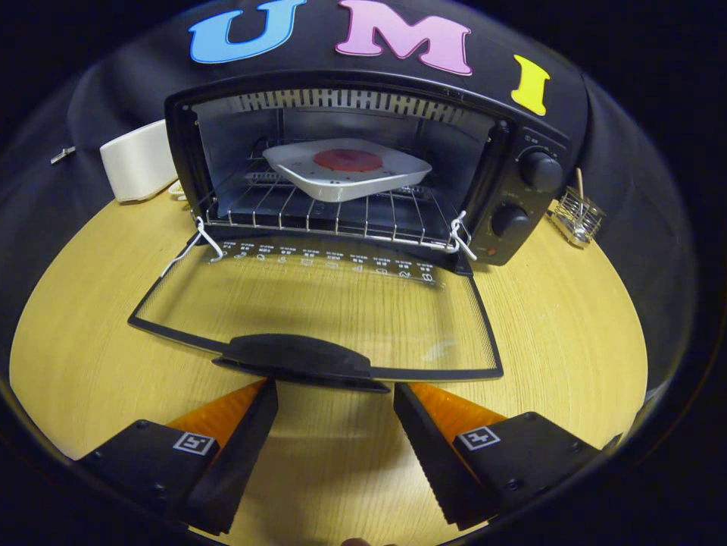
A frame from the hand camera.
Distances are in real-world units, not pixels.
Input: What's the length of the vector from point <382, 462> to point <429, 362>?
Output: about 9.2 cm
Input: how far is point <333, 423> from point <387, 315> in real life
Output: about 10.4 cm
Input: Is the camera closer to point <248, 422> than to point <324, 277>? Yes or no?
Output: yes
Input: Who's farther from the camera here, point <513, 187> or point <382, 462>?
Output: point <513, 187>
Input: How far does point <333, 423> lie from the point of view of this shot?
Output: about 13.1 cm
